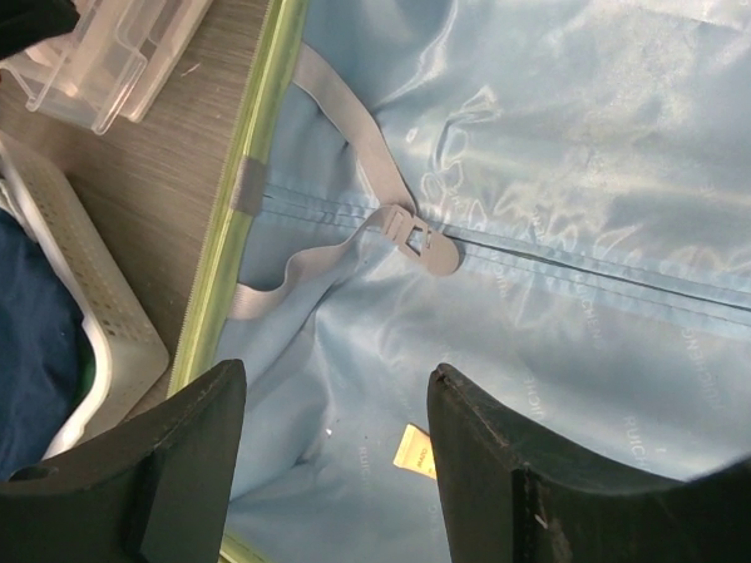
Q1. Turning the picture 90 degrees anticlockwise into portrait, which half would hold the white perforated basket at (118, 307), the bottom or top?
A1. Bottom

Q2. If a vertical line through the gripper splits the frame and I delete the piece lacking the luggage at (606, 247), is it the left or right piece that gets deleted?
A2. Left

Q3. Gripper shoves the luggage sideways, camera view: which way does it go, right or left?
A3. Right

